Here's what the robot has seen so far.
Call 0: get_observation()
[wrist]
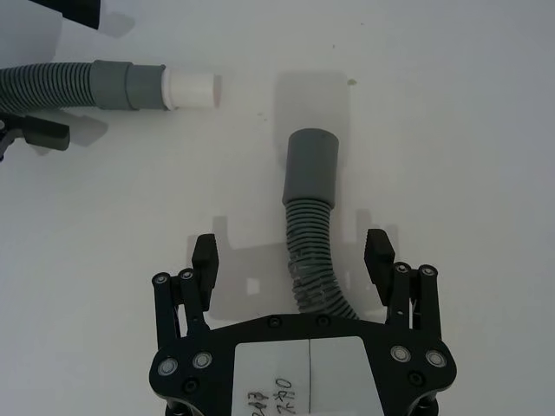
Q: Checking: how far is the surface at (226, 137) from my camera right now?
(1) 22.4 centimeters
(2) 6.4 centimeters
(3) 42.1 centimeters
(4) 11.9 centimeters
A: 1
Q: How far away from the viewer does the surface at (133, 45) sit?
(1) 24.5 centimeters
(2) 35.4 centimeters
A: 1
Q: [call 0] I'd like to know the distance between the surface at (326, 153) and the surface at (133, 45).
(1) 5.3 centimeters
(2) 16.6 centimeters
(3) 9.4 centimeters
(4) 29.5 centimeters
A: 2
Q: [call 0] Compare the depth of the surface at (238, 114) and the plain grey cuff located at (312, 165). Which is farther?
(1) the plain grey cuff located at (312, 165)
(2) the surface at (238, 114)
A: 2
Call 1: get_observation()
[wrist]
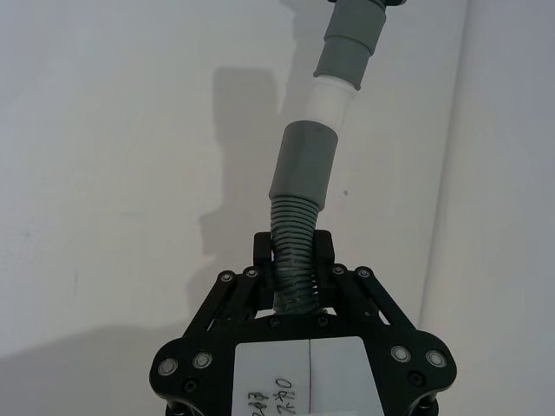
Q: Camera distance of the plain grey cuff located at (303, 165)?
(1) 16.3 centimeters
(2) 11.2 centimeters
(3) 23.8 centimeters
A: 1
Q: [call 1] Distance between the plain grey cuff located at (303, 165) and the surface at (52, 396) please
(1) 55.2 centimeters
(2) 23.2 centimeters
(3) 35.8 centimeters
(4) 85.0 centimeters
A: 2
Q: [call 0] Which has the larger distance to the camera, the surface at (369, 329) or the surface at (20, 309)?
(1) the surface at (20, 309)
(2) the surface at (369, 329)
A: 1
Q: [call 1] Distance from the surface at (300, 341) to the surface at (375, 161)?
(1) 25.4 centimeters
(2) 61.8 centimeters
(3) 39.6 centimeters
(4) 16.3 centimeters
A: 1
